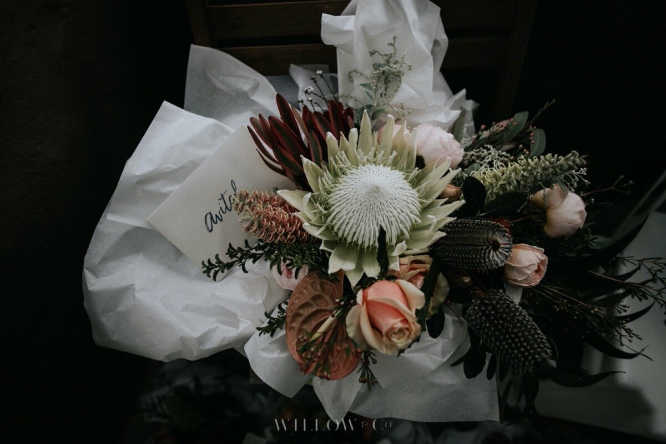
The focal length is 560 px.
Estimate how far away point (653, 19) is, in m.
0.712
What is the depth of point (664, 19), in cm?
70.9
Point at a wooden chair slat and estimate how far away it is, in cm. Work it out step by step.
Pixel: (326, 54)
Opposite edges: (220, 49), (504, 50)
Apparent span = sqrt((504 - 220)^2 + (50 - 49)^2) = 284 px
Real span ≈ 35.3 cm
Distance = focal length * real span / apparent span = 560 * 35.3 / 284 = 69.6 cm
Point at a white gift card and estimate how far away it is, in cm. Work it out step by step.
Pixel: (212, 200)
Opposite edges: (176, 246), (255, 146)
Apparent span = sqrt((255 - 176)^2 + (246 - 146)^2) = 127 px
Real span ≈ 12.7 cm
Distance = focal length * real span / apparent span = 560 * 12.7 / 127 = 56.0 cm
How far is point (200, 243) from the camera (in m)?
0.557
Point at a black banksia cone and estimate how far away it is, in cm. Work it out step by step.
Pixel: (508, 331)
Opposite edges: (475, 299), (539, 362)
Apparent span = sqrt((539 - 475)^2 + (362 - 299)^2) = 90 px
Real span ≈ 7.2 cm
Distance = focal length * real span / apparent span = 560 * 7.2 / 90 = 44.8 cm
